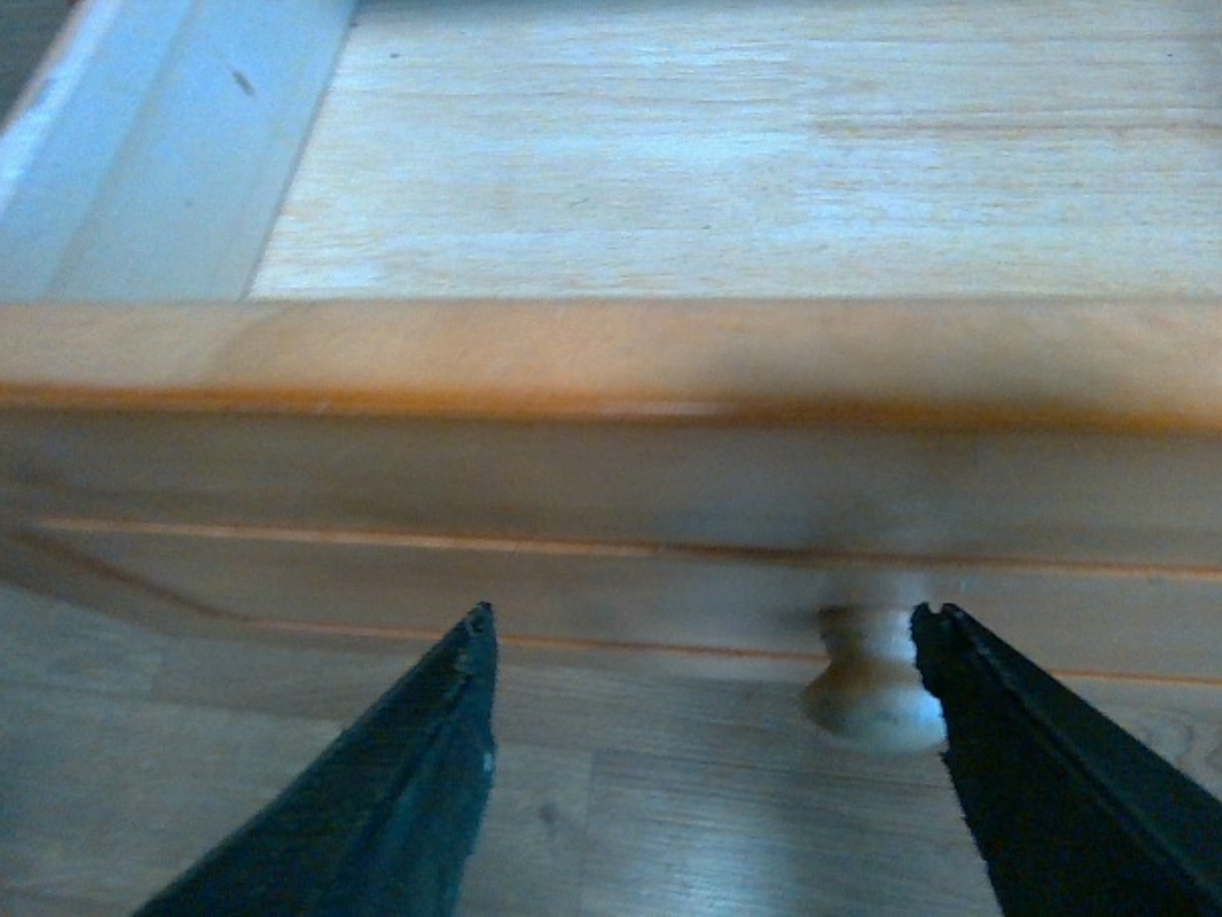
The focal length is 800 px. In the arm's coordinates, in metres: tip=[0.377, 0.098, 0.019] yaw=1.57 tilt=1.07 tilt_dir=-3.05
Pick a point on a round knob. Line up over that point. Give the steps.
Round knob: pixel (873, 684)
Going straight down, the gripper lands at: (762, 846)
Gap right in the image ≈ 0.022 m
Gap up in the image ≈ -0.005 m, ignoring height (the point only appears above the landing spot because of the viewpoint)
Image right, in the arm's axes = (cos(yaw), sin(yaw)) = (cos(1.57), sin(1.57)) = (0.001, 1.000)
Image up, in the arm's axes = (-sin(yaw), cos(yaw)) = (-1.000, 0.001)
Move = gap right × image right + gap up × image up = 0.022 × (0.001, 1.000) + (-0.005) × (-1.000, 0.001) = (0.005, 0.022) m
Target = tip + move = (0.377, 0.098) + (0.005, 0.022) = (0.382, 0.120) m
Distance to move = √(0.005² + 0.022²) = 0.023 m
Lined up already (within 0.02 m)? 0.023 ≥ 0.02, so no
